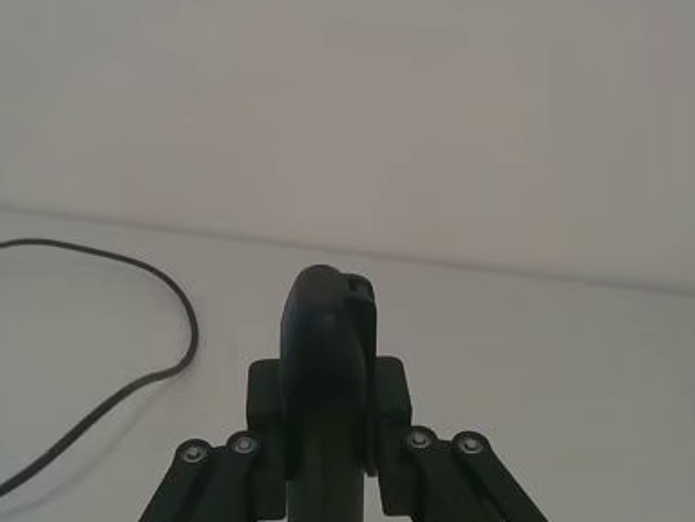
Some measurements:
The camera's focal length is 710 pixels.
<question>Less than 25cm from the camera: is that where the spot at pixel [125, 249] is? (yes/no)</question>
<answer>No</answer>
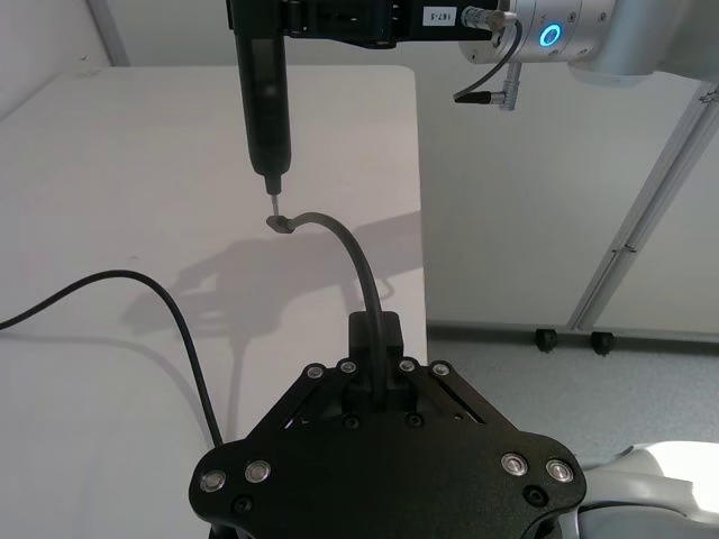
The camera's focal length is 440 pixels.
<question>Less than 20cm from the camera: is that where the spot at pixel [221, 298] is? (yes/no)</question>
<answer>No</answer>
